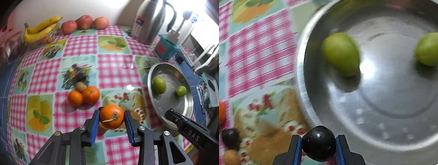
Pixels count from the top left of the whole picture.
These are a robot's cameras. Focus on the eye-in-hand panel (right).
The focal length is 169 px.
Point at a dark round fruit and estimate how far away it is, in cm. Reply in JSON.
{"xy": [319, 147], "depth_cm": 11.5}
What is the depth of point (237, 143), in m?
0.195
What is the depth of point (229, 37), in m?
0.270
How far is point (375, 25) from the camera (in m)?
0.205
